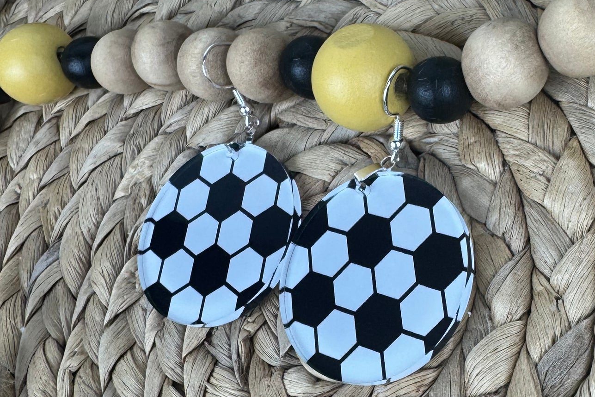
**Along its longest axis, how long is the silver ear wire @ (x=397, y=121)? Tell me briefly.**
0.021m, roughly.

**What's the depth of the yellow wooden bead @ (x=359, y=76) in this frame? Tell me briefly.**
The yellow wooden bead @ (x=359, y=76) sits about 0.263m away.

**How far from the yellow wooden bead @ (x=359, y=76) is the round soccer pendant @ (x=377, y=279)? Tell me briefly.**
roughly 0.040m

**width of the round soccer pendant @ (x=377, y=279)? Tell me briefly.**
Looks like 0.036m.

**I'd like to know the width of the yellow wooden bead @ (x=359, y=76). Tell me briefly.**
Roughly 0.021m.

